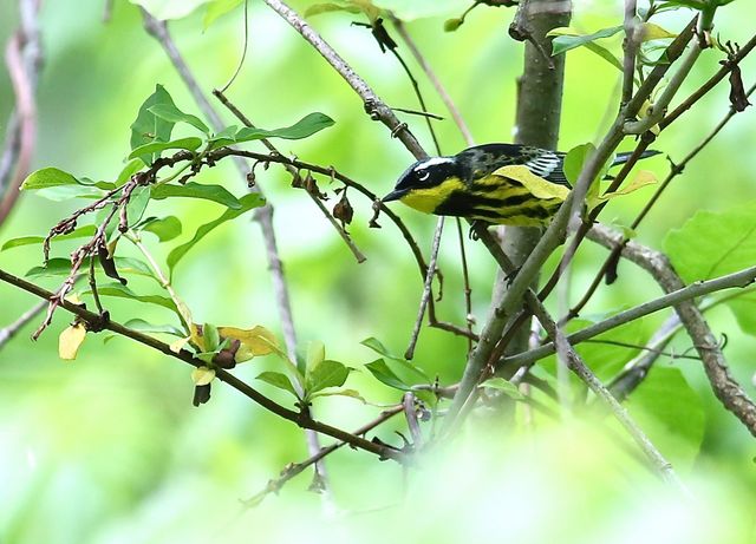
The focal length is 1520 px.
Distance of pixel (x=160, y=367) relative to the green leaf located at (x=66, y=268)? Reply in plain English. The distance is about 30.0 cm.
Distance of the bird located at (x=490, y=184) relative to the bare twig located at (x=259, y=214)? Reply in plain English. The distance is about 10.8 cm.
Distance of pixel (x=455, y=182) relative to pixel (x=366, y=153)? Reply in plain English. The distance is about 13.1 cm.
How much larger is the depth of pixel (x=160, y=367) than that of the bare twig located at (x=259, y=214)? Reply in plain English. Close to 11.5 cm.
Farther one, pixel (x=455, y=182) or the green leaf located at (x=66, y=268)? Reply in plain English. Probably pixel (x=455, y=182).
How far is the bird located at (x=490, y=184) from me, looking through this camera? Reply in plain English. Looks like 68.3 cm.
